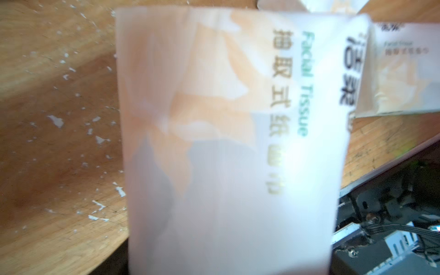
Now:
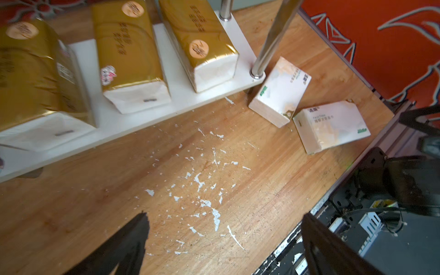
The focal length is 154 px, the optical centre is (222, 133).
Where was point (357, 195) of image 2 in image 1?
[400, 201]
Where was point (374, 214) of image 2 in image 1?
[411, 232]
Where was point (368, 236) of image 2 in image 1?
[391, 256]
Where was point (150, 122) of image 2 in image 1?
out of view
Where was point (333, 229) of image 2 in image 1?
[337, 237]
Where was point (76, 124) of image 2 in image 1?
out of view
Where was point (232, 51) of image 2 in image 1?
out of view
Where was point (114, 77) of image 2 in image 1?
out of view
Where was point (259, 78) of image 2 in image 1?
out of view
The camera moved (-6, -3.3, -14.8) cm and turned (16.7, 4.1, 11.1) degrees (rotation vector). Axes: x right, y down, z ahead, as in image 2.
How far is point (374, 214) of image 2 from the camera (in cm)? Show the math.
Match in image 1: (411, 232)
Lens distortion: small, but non-square pixels can throw off triangulation
Estimated depth ≈ 35.4 cm
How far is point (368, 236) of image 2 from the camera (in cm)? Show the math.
Match in image 1: (391, 256)
Lens distortion: small, but non-square pixels can throw off triangulation
Estimated depth ≈ 33.4 cm
